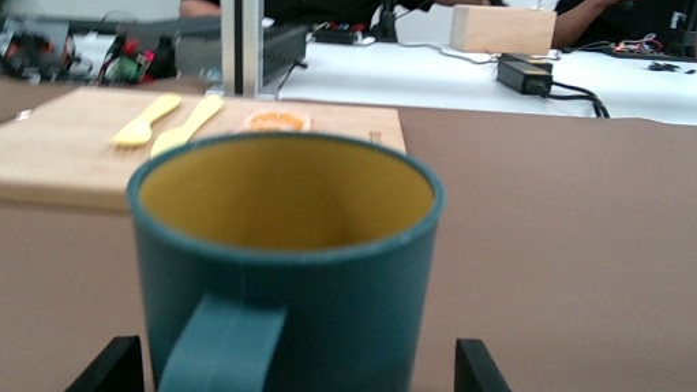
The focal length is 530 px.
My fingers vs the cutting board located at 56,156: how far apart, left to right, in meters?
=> 0.182 meters to the left
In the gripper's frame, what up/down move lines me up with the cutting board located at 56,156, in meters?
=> 0.052 meters up
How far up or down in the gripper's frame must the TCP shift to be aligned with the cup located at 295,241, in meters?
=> 0.036 meters up
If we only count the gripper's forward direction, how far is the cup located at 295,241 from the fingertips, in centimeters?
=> 1.8 centimeters
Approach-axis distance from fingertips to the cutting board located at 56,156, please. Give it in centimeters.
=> 20.8 centimeters
